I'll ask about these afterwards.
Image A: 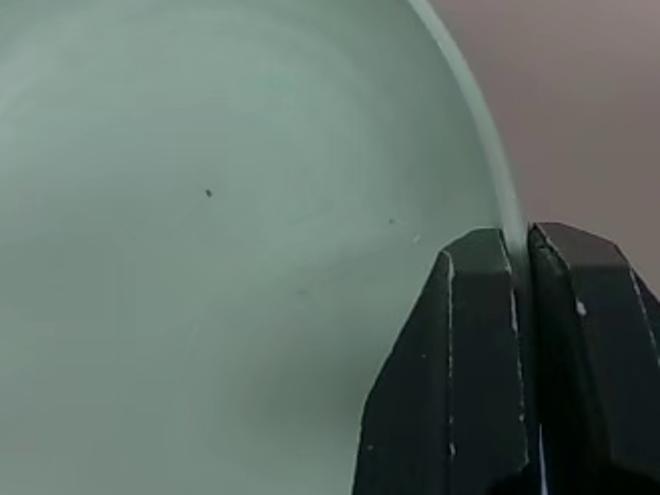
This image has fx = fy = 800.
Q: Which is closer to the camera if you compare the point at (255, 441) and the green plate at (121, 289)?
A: The point at (255, 441).
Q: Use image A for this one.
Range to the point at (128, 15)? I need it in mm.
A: 166 mm.
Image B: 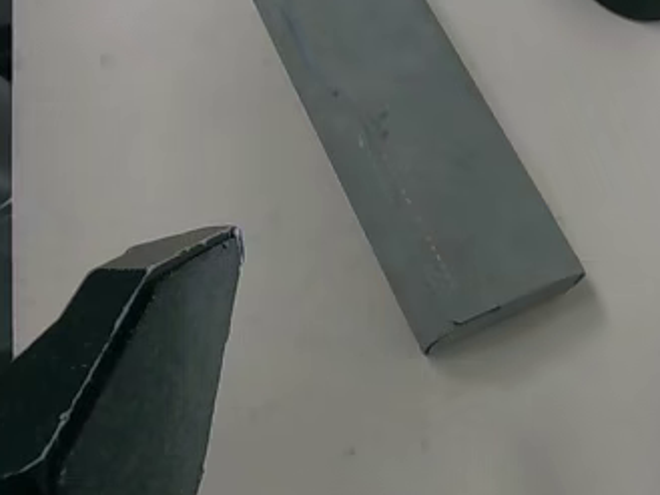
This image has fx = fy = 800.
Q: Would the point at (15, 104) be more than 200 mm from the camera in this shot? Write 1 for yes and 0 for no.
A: 1
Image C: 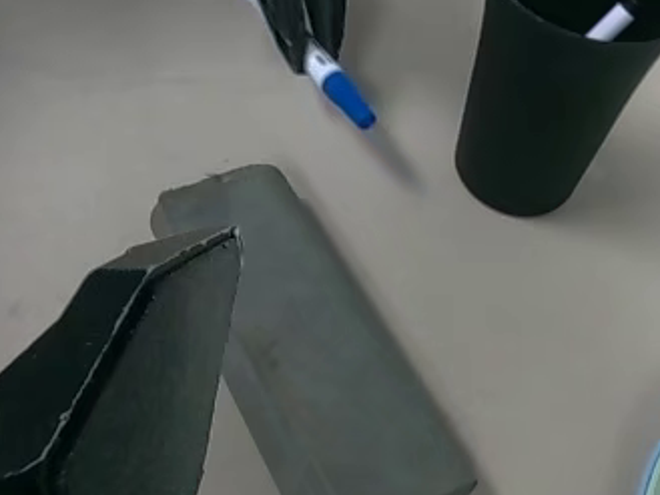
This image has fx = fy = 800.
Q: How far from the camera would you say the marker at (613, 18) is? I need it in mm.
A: 293 mm.
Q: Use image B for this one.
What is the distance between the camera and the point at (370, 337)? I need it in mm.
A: 248 mm.
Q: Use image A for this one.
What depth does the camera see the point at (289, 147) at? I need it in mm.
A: 137 mm.
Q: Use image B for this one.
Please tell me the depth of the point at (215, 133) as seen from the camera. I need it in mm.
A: 271 mm.
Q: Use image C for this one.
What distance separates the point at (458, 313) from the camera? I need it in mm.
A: 317 mm.
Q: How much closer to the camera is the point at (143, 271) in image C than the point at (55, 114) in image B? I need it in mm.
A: 189 mm.
